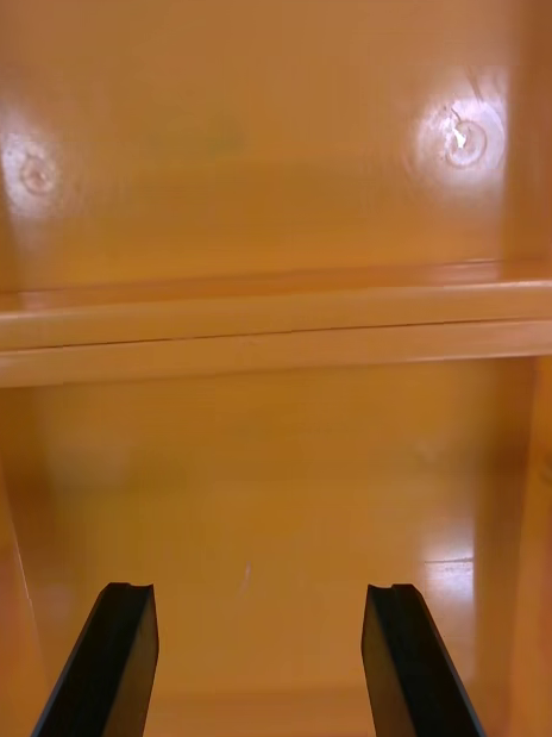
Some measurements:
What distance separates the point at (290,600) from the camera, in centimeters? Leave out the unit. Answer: 28.8
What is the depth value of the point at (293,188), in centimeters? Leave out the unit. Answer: 23.2
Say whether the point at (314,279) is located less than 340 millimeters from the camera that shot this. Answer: Yes.
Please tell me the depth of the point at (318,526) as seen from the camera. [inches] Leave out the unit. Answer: 10.9
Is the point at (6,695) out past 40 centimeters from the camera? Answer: No.
